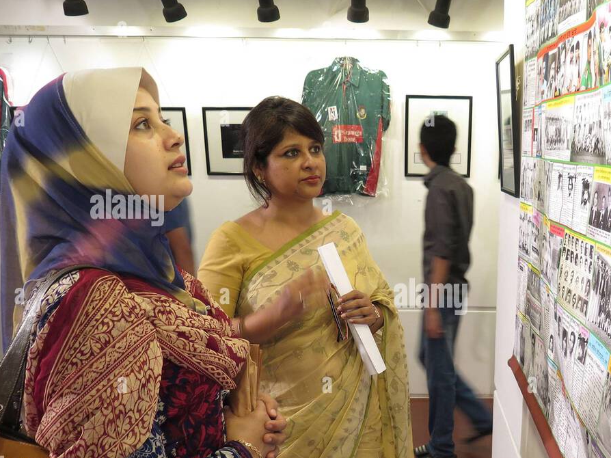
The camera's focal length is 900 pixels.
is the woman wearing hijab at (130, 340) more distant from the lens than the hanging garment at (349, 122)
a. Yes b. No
b
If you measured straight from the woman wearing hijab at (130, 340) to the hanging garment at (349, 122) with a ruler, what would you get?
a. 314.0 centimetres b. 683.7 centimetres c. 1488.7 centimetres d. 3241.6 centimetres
a
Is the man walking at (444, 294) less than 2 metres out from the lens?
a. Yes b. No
b
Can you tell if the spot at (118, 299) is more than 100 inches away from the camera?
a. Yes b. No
b
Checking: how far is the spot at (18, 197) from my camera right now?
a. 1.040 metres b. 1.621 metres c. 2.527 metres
b
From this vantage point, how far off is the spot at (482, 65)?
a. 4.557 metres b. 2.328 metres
a
